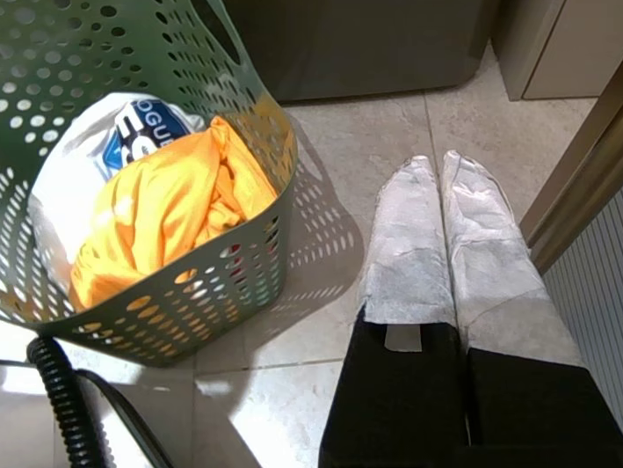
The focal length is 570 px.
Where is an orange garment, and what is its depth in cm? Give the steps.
Pixel: (195, 187)
Endpoints: (76, 255), (252, 156)
Span in pixels = √((252 - 76)² + (255 - 156)²) = 202 px
Real span ≈ 21.6 cm
Distance from the camera = focal length × real span / span in pixels = 570 × 21.6 / 202 = 61.0 cm
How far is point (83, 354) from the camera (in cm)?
66.9
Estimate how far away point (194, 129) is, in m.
0.699
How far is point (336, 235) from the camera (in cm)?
78.5
